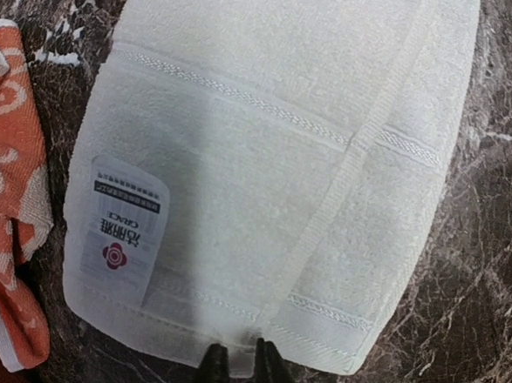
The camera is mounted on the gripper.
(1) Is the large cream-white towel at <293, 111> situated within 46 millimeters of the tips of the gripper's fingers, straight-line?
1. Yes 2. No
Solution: 2.
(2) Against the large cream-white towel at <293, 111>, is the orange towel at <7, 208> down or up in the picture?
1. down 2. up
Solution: 1.
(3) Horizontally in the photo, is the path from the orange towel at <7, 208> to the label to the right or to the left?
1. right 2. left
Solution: 1.
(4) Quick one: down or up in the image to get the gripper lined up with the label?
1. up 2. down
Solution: 1.
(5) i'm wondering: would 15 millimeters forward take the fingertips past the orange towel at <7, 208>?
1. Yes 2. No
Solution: 2.
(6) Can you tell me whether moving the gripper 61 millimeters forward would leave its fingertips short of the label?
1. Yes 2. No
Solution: 2.
